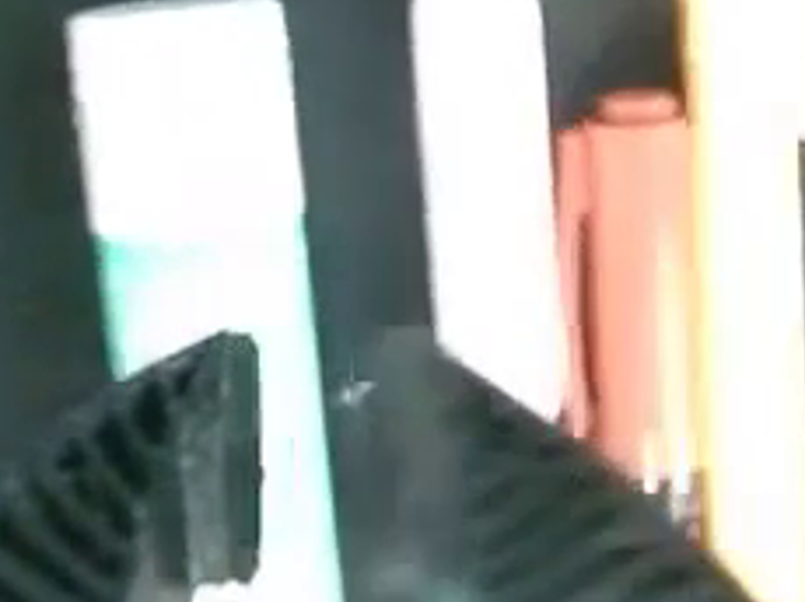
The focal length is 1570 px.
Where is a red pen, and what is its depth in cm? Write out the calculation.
Pixel: (628, 229)
Edges: (565, 288), (684, 288)
Apparent size = 684 − 565 = 119 px
Physical size ≈ 1.3 cm
Depth = focal length × physical size ÷ apparent size = 1570 × 1.3 ÷ 119 = 17.2 cm
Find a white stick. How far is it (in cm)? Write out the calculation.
Pixel: (481, 92)
Edges: (417, 139), (550, 129)
Apparent size = √((550 − 417)² + (139 − 129)²) = 133 px
Physical size ≈ 1.5 cm
Depth = focal length × physical size ÷ apparent size = 1570 × 1.5 ÷ 133 = 17.7 cm
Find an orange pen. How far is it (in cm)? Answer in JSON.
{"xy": [743, 19], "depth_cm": 17.2}
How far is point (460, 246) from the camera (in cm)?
17.5
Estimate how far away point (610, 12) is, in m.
0.179
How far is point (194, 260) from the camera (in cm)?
16.9
